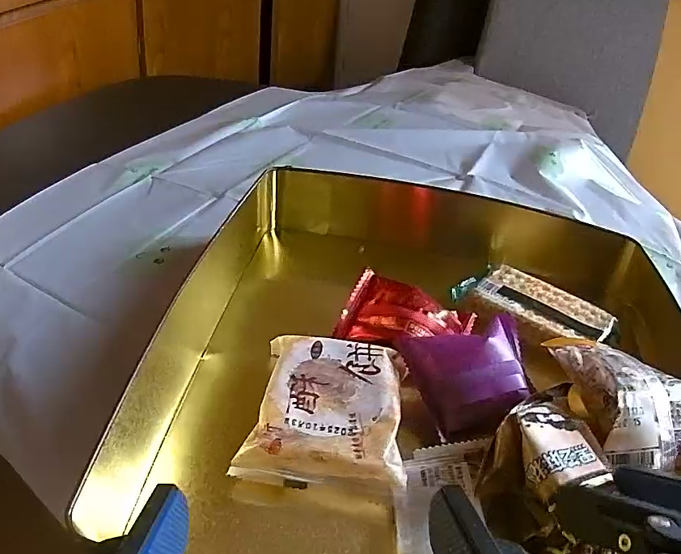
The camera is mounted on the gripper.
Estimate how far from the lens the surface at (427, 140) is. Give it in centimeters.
52.8
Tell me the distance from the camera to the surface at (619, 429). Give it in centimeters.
19.1
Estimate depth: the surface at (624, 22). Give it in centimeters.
82.3
